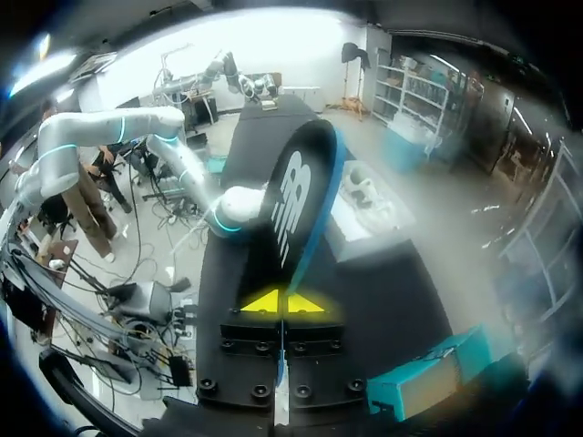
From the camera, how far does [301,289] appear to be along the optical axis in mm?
487

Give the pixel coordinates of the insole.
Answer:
[291,208]

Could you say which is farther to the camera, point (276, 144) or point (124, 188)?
point (124, 188)

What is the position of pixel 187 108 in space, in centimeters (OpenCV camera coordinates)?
(-219.9, -250.8, 336.8)

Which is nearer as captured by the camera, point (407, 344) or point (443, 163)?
point (407, 344)

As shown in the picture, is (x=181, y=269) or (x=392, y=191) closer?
(x=392, y=191)

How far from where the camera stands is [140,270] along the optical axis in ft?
4.290

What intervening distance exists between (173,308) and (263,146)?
1173 mm

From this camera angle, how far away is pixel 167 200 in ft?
6.091

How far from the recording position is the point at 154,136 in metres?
0.475

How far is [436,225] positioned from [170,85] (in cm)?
298.9

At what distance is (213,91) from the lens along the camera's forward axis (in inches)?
143.10

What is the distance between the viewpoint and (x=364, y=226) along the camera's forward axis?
1.637ft

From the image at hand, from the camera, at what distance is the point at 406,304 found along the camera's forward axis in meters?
0.426

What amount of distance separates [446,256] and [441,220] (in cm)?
51.7

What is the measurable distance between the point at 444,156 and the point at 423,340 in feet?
11.544

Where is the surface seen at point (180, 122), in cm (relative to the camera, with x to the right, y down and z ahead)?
(-33.9, -31.9, 49.8)

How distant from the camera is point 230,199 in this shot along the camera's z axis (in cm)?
47.8
